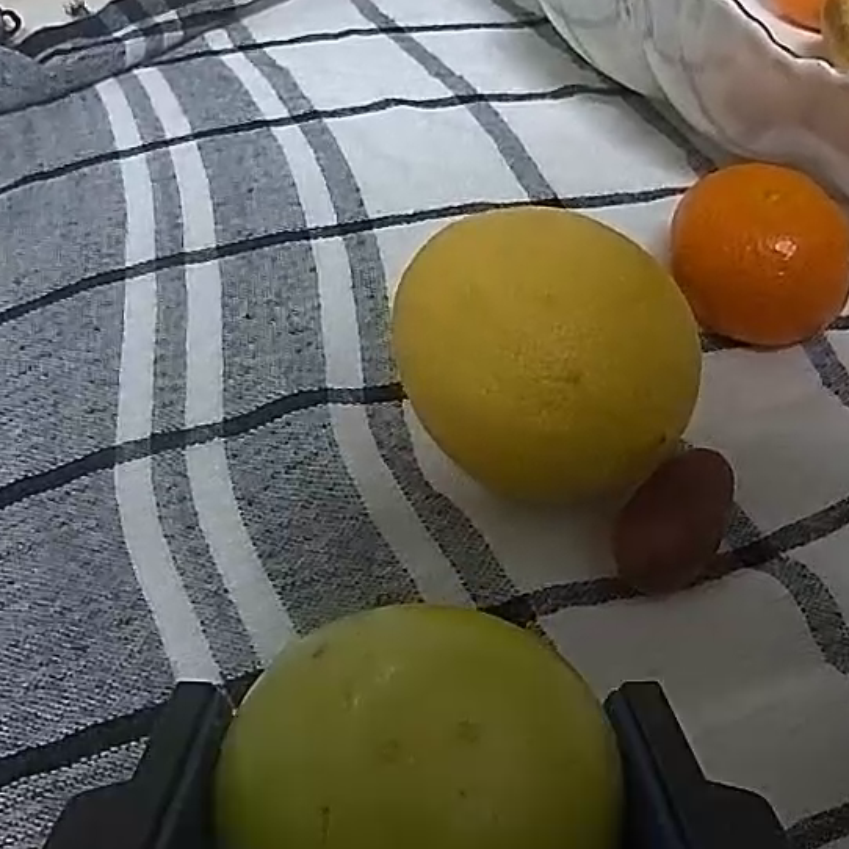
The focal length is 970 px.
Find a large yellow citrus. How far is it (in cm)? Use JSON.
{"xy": [544, 339], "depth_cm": 15.8}
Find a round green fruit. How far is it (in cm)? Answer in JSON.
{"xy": [412, 777], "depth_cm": 8.7}
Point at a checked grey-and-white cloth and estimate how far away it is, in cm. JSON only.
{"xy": [65, 431], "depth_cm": 20.6}
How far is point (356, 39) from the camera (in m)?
0.328
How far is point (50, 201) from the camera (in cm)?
26.6
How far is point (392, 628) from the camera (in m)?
0.100
